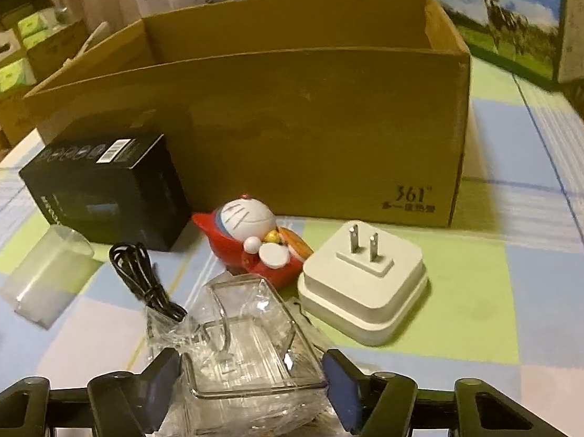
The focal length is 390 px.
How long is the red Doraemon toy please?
About 6.5 centimetres.
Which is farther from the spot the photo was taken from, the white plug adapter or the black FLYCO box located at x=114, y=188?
The black FLYCO box.
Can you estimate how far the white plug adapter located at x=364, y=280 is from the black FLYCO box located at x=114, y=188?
About 17.4 centimetres.
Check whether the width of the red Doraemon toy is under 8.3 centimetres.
Yes.
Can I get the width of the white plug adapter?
About 6.3 centimetres.
